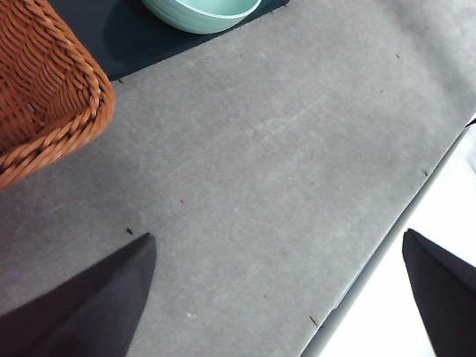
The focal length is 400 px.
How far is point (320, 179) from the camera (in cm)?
38.1
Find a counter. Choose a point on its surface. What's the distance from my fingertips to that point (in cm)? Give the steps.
Where the fingertips would meet: pixel (284, 242), depth ≈ 12.3 cm
Counter: pixel (300, 153), depth ≈ 38.1 cm
Forward = object depth - fingertip depth = 38.1 - 12.3 = 25.8 cm
Right of the fingertips ≈ 1.7 cm
Down from the fingertips ≈ -2.2 cm
Distance = sqrt(forward^2 + right^2 + down^2) = sqrt(25.8^2 + 1.7^2 + (-2.2)^2) = 25.9 cm
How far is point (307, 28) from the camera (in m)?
0.458
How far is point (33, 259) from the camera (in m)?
0.252
